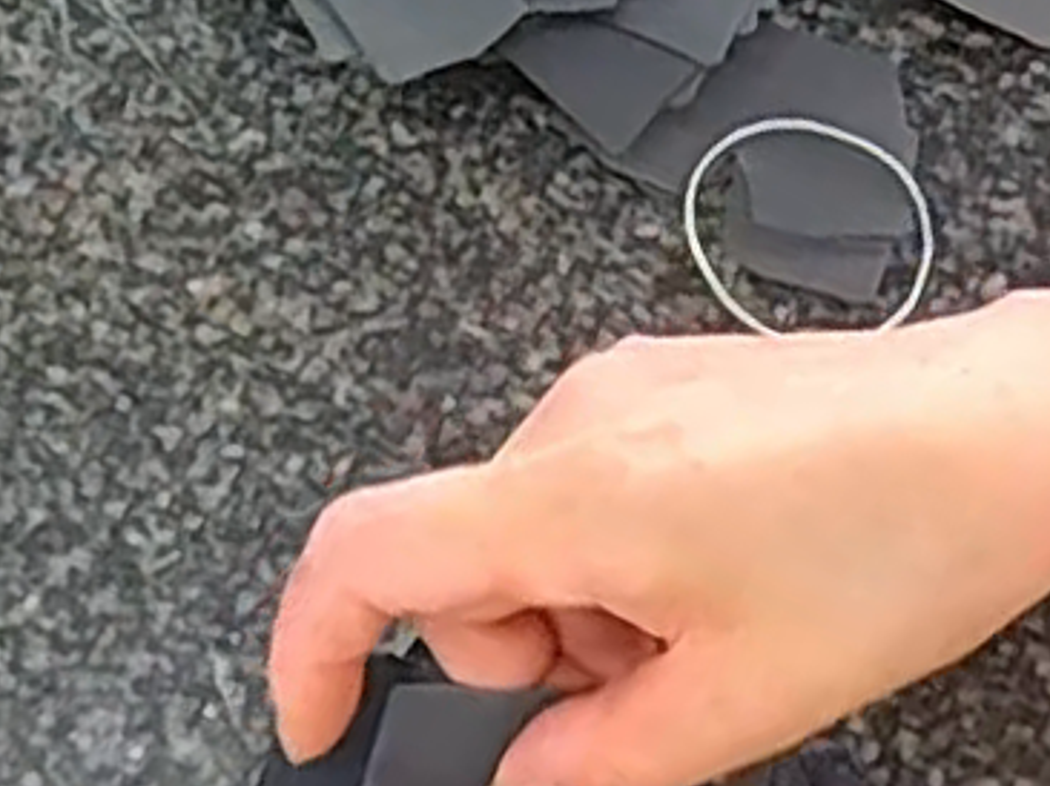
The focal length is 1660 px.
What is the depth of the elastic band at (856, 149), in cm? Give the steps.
Edge pixels: (680, 226), (935, 226)
Physical size ≈ 6.0 cm
Size in the image = 935 - 680 = 255 px
Depth = focal length * physical size / size in the image = 1660 * 6.0 / 255 = 39.1 cm
